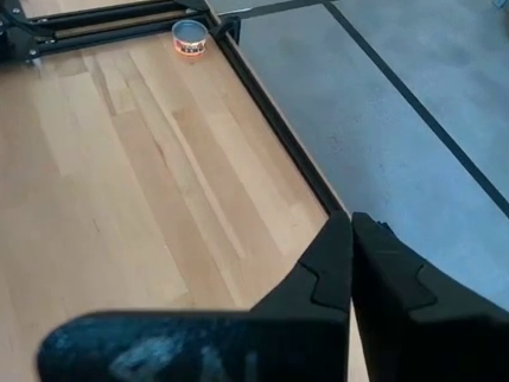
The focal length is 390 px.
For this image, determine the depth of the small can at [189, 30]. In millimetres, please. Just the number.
736

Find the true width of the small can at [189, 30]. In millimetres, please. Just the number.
59

